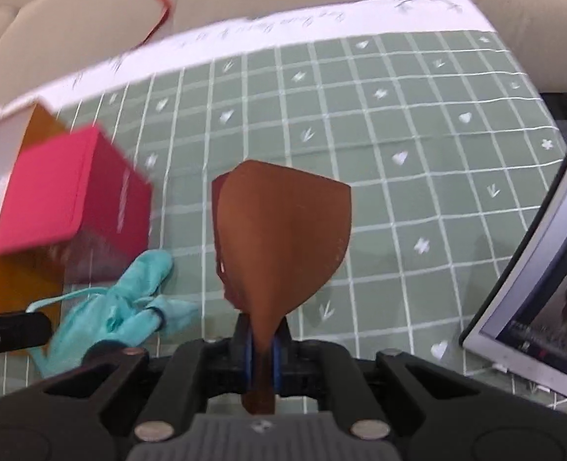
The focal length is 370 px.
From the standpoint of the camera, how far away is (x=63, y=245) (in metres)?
0.287

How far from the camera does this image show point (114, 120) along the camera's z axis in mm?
475

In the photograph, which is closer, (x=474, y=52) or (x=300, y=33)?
(x=474, y=52)

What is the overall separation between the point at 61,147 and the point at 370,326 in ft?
1.092

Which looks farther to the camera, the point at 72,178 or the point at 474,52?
the point at 474,52

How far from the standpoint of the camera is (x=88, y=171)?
28.2cm

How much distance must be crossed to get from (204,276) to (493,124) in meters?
0.364

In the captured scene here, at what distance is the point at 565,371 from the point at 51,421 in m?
0.327

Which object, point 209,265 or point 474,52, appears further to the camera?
point 474,52

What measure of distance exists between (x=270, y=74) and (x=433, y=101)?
8.31 inches

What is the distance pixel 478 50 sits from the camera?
1.376 feet

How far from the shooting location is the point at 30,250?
0.944 ft

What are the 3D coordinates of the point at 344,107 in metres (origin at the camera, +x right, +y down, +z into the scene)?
(0.073, -0.144, 0.410)

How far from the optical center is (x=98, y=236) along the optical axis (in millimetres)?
286

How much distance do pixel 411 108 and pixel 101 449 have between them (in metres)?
0.429

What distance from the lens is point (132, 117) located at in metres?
0.469

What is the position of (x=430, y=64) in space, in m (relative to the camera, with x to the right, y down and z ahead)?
(0.193, -0.217, 0.420)

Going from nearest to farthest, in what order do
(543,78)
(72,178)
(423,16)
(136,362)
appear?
(136,362)
(72,178)
(423,16)
(543,78)

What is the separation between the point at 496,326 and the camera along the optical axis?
0.239 m

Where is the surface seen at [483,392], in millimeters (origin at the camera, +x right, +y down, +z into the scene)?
(44, 35, 66)

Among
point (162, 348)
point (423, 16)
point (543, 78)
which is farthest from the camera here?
point (543, 78)

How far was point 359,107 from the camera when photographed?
40.6 cm

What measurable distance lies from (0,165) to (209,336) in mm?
446
